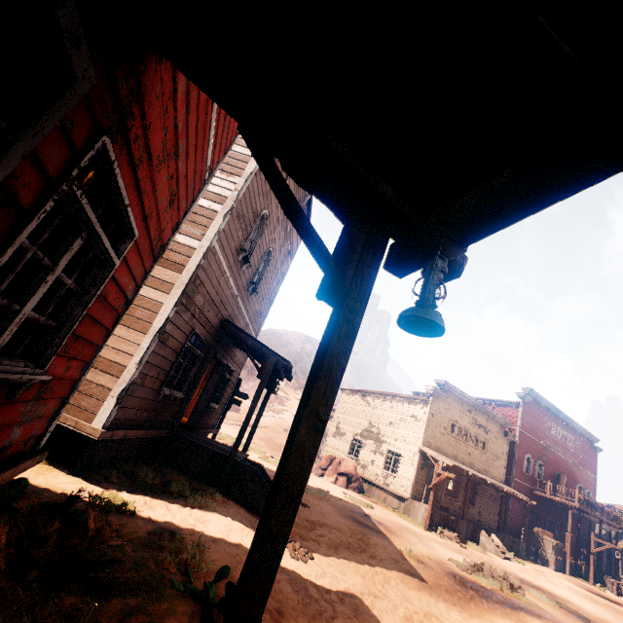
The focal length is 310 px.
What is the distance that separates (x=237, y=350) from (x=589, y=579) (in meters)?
31.2

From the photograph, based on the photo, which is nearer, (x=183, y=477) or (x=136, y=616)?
(x=136, y=616)

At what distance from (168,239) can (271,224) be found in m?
6.00

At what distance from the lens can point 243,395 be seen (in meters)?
14.0

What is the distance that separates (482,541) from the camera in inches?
727

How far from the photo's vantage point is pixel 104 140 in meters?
1.85

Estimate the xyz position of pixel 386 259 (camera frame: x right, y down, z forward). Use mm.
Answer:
(520, -359, 2146)

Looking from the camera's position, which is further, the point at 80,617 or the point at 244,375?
the point at 244,375

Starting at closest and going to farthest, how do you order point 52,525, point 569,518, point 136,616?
point 136,616, point 52,525, point 569,518

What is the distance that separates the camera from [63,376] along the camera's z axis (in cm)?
315

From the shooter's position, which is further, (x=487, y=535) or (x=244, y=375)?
(x=244, y=375)

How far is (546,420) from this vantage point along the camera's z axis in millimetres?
29328

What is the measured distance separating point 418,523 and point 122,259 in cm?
2025

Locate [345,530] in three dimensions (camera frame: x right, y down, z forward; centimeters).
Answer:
(103, 673, 959)

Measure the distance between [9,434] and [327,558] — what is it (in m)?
6.59

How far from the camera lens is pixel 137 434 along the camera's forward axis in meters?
6.21

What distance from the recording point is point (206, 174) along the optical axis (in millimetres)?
4543

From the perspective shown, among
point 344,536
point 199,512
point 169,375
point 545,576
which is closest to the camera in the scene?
point 199,512

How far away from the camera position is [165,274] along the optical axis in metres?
6.13

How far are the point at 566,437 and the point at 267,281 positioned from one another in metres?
35.5

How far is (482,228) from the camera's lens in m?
1.52

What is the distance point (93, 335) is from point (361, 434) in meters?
24.5

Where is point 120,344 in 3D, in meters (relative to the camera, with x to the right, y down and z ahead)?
(-3.44, 0.59, 5.61)
